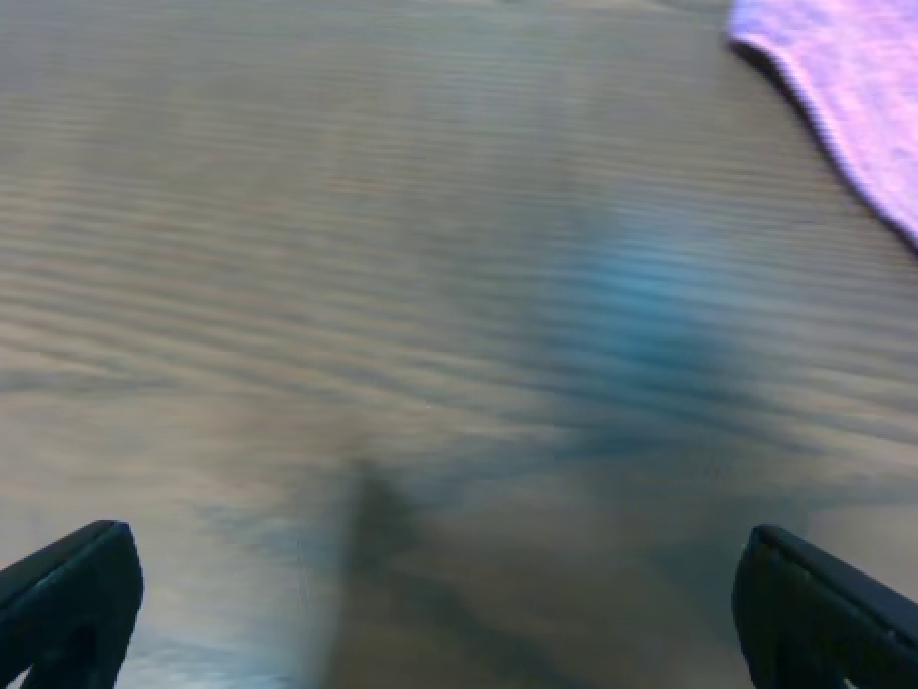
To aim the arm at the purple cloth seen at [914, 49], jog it 18 cm to the right and 6 cm up.
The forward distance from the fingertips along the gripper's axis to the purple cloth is 19 cm.
